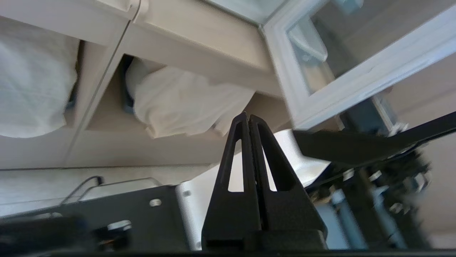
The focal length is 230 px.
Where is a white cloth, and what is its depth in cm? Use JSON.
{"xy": [186, 104], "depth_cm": 91.3}
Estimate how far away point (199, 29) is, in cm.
55.8
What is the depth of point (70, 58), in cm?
66.1
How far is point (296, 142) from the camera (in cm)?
32.2
